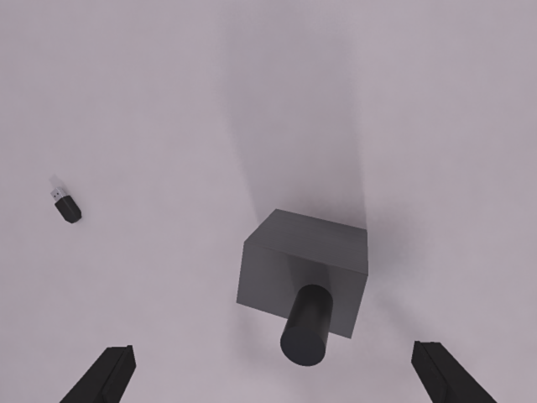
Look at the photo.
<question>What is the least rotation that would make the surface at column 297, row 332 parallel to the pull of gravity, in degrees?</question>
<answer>90 degrees</answer>
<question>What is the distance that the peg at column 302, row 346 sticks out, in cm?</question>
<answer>4.0 cm</answer>
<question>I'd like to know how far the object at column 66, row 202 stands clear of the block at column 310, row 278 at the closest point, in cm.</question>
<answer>19.8 cm</answer>
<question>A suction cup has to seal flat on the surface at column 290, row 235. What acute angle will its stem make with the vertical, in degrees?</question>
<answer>90 degrees</answer>
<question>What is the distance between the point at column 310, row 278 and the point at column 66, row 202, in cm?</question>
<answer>26.2 cm</answer>
